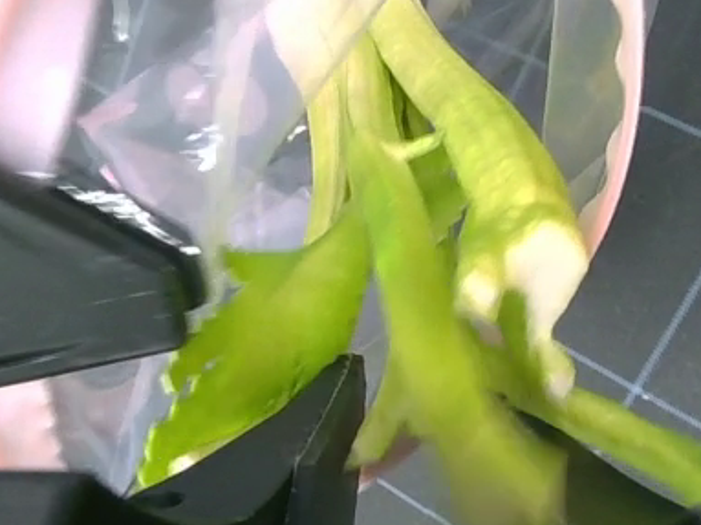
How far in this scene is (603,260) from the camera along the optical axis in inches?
11.92

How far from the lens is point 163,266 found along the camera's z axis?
10.4 centimetres

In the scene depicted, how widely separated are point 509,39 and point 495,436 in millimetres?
257

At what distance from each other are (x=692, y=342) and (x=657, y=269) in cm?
3.4

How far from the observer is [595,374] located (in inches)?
12.14

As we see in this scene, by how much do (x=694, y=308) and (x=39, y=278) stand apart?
0.866 ft

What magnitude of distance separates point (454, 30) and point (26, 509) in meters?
0.314

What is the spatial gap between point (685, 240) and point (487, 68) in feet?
0.374

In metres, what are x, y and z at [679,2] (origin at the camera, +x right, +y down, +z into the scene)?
(0.133, -0.105, 0.279)

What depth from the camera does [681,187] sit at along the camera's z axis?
28.6cm

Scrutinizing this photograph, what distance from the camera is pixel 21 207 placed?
0.098 m

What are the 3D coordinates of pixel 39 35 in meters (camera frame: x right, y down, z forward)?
(-0.040, -0.029, 0.097)

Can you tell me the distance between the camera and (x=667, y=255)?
0.291 m

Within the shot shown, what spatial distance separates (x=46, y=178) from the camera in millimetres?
105

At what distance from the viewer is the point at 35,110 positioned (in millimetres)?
100

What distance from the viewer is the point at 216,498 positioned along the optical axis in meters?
0.072

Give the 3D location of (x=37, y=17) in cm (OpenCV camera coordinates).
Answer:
(-4.0, -3.1, 9.6)
